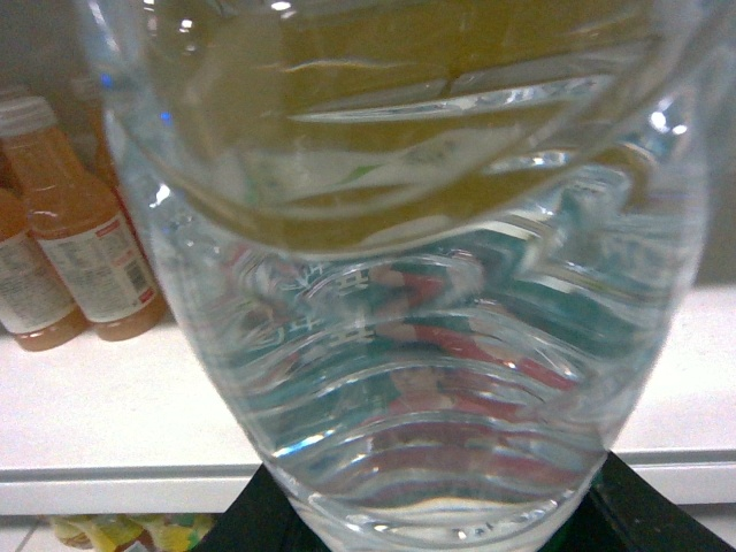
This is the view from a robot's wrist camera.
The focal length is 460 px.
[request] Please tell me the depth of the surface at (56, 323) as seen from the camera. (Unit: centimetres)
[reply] Approx. 39.5 centimetres.
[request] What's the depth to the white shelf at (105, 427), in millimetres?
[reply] Approx. 318 millimetres.
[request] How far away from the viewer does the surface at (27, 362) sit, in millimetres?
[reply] Approx. 391 millimetres.
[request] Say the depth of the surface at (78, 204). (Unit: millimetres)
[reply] Approx. 336 millimetres.
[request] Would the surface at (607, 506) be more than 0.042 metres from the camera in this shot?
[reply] Yes.
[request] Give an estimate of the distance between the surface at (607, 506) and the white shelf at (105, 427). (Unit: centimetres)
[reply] Approx. 34.4 centimetres.
